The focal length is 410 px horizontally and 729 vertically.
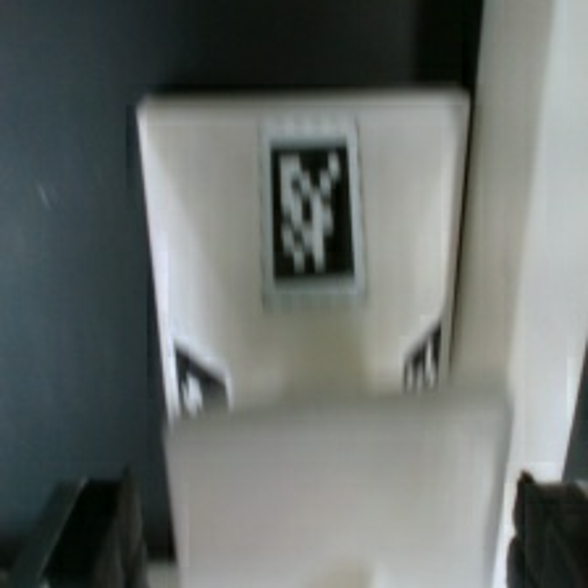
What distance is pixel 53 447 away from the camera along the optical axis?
0.430 ft

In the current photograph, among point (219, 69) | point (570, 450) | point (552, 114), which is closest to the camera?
point (552, 114)

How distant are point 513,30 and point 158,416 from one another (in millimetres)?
116

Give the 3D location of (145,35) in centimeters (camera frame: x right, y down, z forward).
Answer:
(-3.9, -3.7, 10.8)

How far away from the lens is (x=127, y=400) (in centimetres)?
13.0

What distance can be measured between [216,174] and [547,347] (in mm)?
86

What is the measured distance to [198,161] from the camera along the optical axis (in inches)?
4.21

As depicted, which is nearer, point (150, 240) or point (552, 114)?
point (552, 114)

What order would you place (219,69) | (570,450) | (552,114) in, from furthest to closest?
(570,450), (219,69), (552,114)

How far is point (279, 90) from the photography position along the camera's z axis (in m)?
0.113

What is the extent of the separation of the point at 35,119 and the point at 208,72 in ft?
0.151

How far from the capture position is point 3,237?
0.116 metres

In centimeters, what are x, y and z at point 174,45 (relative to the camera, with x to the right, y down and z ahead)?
(-3.2, -3.6, 10.9)

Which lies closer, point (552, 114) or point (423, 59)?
point (552, 114)

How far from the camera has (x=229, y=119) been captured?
10.8 centimetres

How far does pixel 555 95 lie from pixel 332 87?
2.08 inches

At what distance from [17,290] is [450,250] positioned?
124 millimetres

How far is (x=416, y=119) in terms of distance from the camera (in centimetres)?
11.1

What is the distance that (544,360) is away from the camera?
0.104 metres

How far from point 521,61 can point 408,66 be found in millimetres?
29

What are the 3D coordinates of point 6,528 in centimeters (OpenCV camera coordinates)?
(-9.6, 4.4, 13.6)

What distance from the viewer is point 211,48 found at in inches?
4.31
